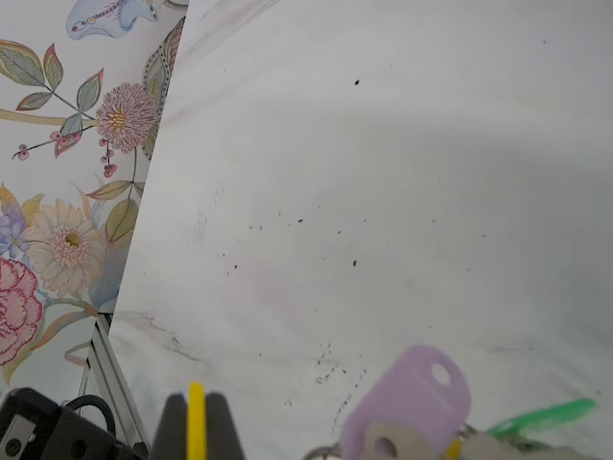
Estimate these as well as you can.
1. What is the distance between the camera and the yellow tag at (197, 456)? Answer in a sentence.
The distance from the camera to the yellow tag at (197, 456) is 3.1in.
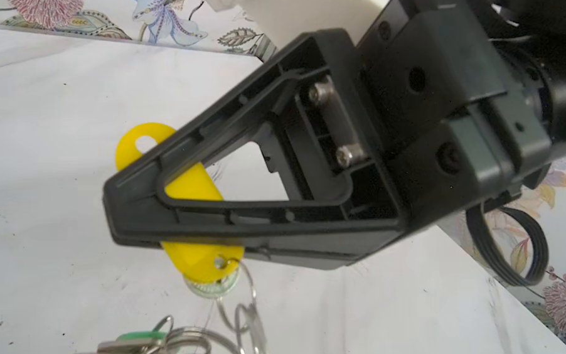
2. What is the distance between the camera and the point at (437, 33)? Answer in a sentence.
The distance from the camera to the point at (437, 33) is 4.4in.
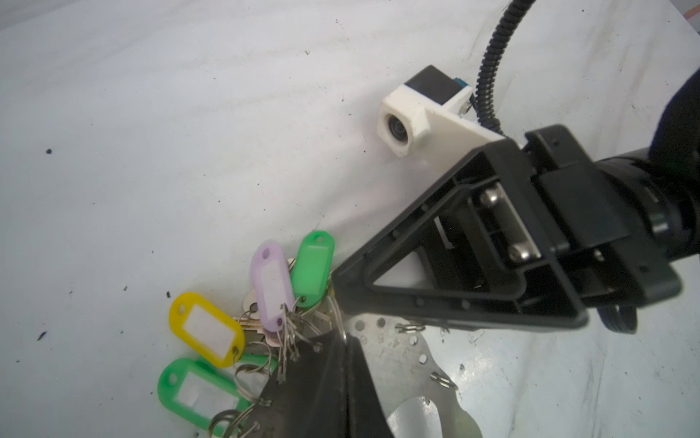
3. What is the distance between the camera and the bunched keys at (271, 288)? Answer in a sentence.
The distance from the camera to the bunched keys at (271, 288) is 5.3in.
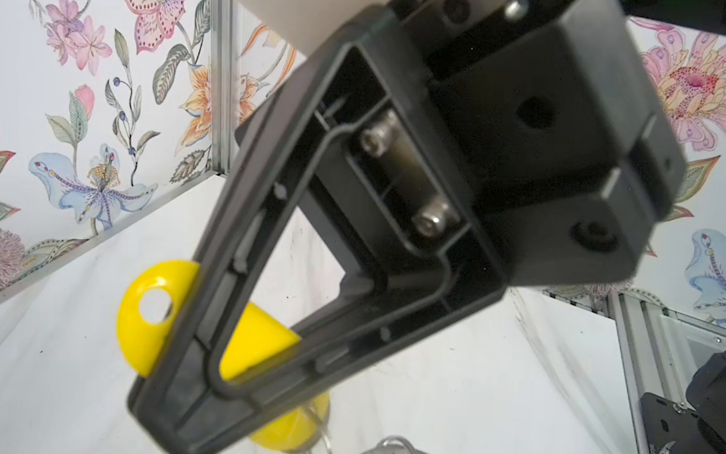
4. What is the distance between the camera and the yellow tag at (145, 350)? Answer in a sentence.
The distance from the camera to the yellow tag at (145, 350) is 2.9in.
